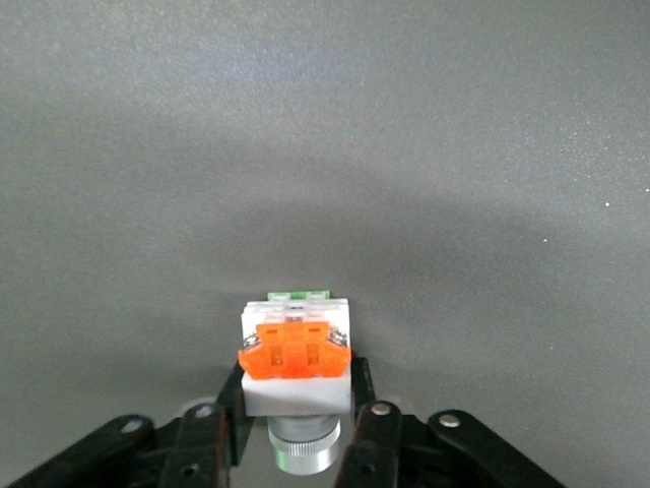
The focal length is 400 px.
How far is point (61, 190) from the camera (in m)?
0.144
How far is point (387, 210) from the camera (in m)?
0.144
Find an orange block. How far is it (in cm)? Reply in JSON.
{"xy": [295, 350], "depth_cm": 12.9}
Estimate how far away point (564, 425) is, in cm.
16.7
